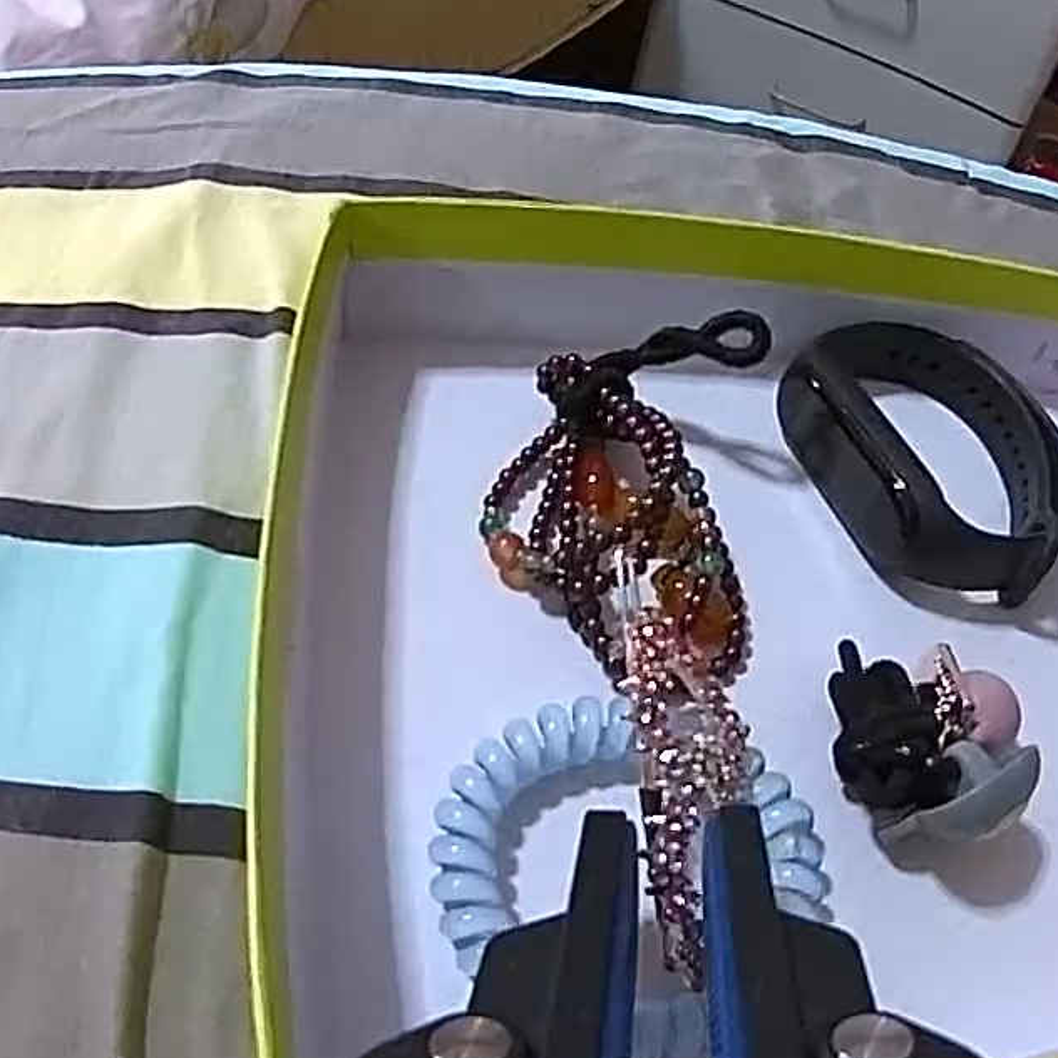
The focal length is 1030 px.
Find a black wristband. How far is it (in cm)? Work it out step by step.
Pixel: (851, 454)
Opposite edges: (813, 341), (1047, 575)
Apparent span = sqrt((1047 - 813)^2 + (575 - 341)^2) = 331 px
True span: about 6.2 cm
Distance = focal length * true span / apparent span = 1030 * 6.2 / 331 = 19.3 cm
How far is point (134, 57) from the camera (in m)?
0.381
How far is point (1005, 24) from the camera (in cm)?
78.8
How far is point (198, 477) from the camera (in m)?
0.164
